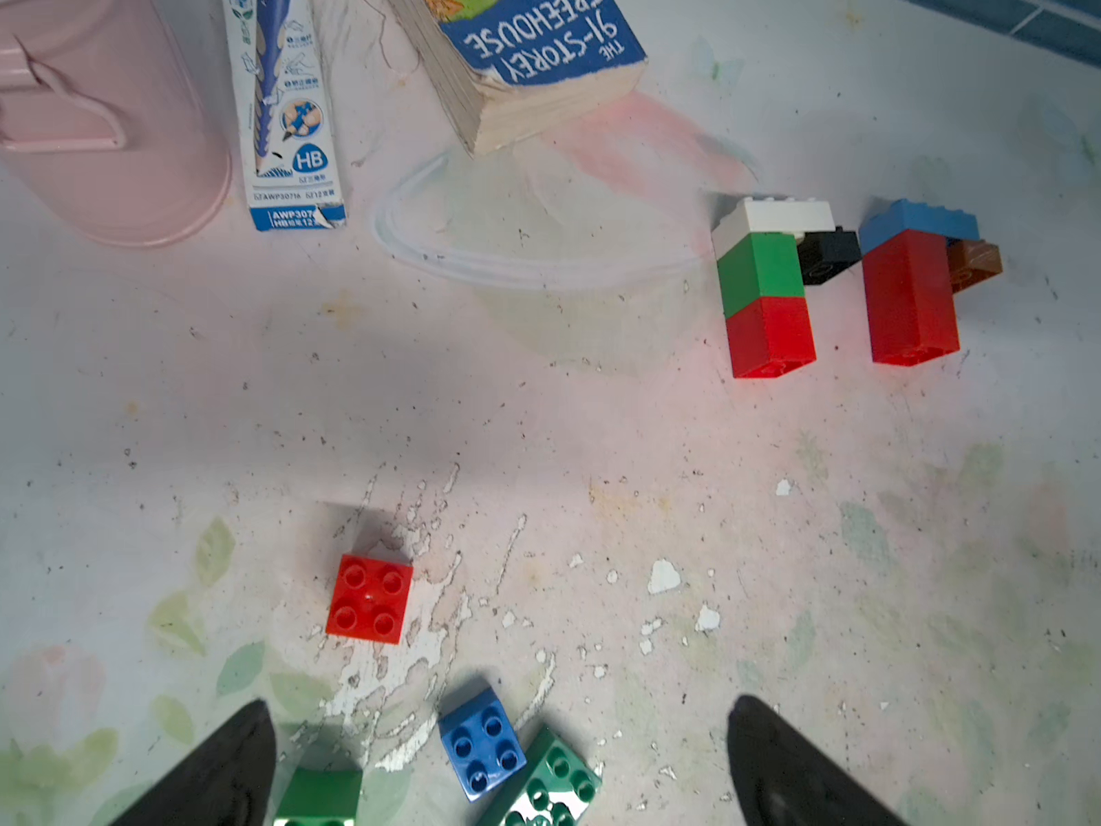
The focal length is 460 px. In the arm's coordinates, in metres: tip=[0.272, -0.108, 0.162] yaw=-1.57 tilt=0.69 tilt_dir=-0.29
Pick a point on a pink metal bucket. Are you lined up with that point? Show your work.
Pink metal bucket: pixel (63, 78)
Going straight down, the gripper lands at: (433, 601)
Gap right in the picture ≈ -0.137 m
Gap up in the picture ≈ 0.175 m
Picture right, in the arm's axes = (cos(yaw), sin(yaw)) = (cos(-1.57), sin(-1.57)) = (0.001, -1.000)
Picture up, in the arm's axes = (-sin(yaw), cos(yaw)) = (1.000, 0.001)
Move = gap right · picture right + gap up · picture up = -0.137 · (0.001, -1.000) + 0.175 · (1.000, 0.001) = (0.175, 0.137) m
Target = tip + move = (0.272, -0.108) + (0.175, 0.137) = (0.447, 0.029) m
Distance to move = √(0.175² + 0.137²) = 0.222 m
Lined up (within 0.02 m)? 0.222 ≥ 0.02, so no
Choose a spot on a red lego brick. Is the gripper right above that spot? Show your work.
Red lego brick: pixel (907, 270)
Going straight down, the gripper lands at: (433, 601)
Gap right in the picture ≈ 0.304 m
Gap up in the picture ≈ 0.191 m
Picture right, in the arm's axes = (cos(yaw), sin(yaw)) = (cos(-1.57), sin(-1.57)) = (0.001, -1.000)
Picture up, in the arm's axes = (-sin(yaw), cos(yaw)) = (1.000, 0.001)
Move = gap right · picture right + gap up · picture up = 0.304 · (0.001, -1.000) + 0.191 · (1.000, 0.001) = (0.191, -0.304) m
Target = tip + move = (0.272, -0.108) + (0.191, -0.304) = (0.463, -0.412) m
Distance to move = √(0.191² + (-0.304)²) = 0.359 m
Lined up (within 0.02 m)? 0.359 ≥ 0.02, so no
